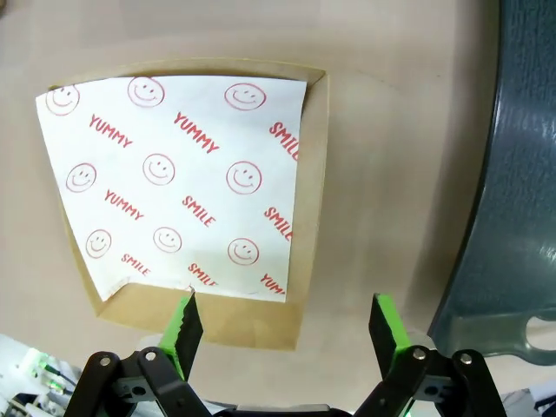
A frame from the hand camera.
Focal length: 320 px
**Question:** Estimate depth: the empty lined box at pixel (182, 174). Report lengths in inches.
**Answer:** 6 in

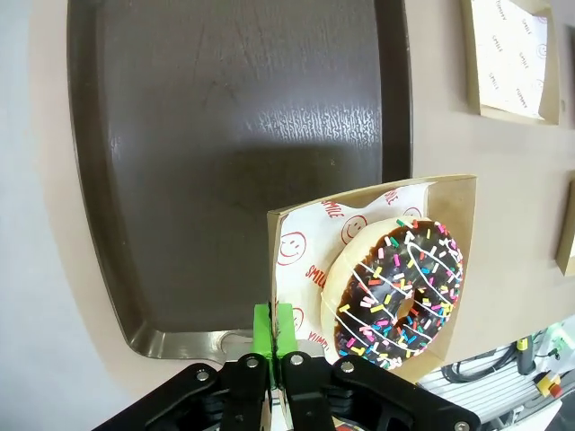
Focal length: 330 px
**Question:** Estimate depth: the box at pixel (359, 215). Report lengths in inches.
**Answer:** 6 in

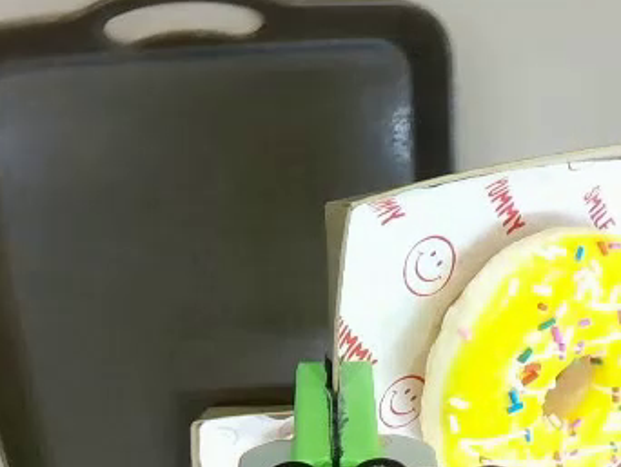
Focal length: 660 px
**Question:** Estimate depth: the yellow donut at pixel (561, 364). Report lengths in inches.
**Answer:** 7 in

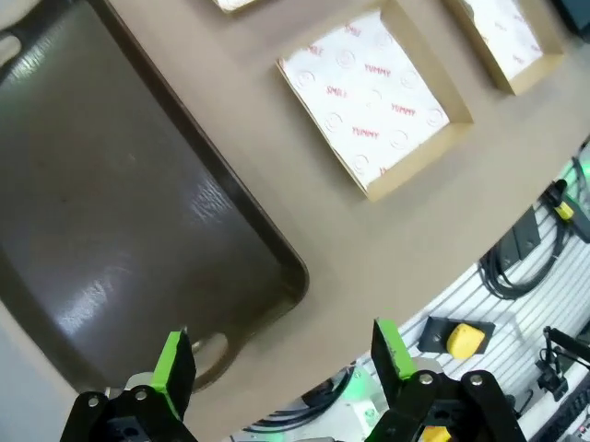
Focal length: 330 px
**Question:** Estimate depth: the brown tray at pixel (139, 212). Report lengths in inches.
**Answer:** 11 in

